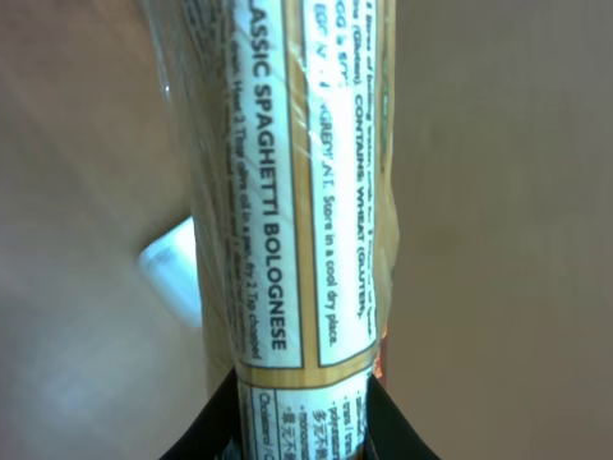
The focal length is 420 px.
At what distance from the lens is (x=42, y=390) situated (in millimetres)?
307

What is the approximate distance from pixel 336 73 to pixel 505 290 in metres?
0.383

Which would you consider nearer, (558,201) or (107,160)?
(558,201)

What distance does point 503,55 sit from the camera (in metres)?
0.291

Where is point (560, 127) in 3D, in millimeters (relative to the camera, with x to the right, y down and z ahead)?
(183, -74, 295)

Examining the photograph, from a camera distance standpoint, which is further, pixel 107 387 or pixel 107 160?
pixel 107 160

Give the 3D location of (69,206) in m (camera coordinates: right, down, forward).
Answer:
(-0.201, -0.020, 0.350)

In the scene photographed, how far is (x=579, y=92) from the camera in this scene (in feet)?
0.913

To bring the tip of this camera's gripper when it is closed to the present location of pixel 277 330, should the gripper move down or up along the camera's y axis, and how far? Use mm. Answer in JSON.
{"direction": "up", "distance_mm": 19}

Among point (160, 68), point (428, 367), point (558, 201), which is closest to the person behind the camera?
point (558, 201)

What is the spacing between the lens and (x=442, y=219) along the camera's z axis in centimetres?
38.4

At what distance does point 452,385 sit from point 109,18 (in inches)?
21.59

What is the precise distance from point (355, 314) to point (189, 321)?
35.8 cm

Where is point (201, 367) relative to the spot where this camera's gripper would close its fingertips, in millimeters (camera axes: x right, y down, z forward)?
(-100, 95, 297)

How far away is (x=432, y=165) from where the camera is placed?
36.3 centimetres

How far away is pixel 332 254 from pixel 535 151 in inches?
12.15

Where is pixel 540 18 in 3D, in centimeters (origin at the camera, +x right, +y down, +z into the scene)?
(15.5, -13.9, 26.9)

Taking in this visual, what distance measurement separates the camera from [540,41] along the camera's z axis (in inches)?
10.84

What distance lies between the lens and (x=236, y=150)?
0.060 m

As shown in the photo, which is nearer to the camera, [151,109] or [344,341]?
[344,341]

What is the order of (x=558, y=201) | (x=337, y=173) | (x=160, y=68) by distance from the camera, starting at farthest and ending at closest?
(x=160, y=68) → (x=558, y=201) → (x=337, y=173)

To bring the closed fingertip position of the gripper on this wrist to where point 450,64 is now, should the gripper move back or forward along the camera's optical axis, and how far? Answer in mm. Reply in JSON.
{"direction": "forward", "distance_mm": 219}

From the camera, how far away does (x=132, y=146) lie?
40.1 centimetres

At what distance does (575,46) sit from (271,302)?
30.2cm

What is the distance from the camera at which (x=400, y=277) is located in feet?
1.468

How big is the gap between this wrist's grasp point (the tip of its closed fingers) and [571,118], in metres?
0.292
